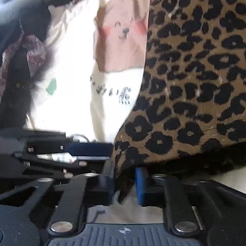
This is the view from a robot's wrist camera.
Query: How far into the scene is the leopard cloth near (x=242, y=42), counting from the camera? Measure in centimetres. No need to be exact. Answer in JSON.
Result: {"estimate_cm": 16}
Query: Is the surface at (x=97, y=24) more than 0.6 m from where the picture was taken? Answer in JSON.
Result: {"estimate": false}
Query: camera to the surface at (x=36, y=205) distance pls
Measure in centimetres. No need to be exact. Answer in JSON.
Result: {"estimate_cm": 7}
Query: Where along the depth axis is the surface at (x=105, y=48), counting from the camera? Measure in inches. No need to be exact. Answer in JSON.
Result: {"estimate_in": 13}
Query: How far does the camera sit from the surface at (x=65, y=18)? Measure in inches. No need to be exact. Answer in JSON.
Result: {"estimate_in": 20}
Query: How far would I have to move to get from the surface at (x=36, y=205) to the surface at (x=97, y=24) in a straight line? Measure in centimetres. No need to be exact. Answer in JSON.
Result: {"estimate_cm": 39}
